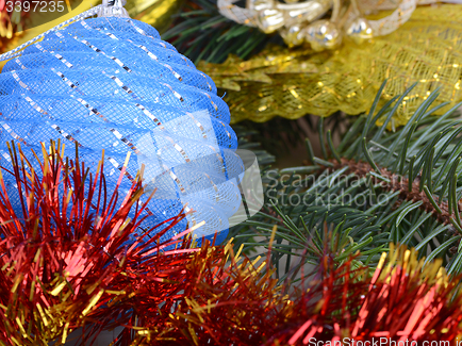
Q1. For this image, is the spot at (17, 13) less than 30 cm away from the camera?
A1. yes

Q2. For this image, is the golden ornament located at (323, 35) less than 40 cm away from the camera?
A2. yes

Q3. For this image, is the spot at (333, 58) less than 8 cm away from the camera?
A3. no

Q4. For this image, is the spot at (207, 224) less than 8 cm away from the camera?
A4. no

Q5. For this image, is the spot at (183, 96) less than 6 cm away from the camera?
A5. no

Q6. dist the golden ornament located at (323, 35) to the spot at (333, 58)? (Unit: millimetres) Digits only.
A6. 10

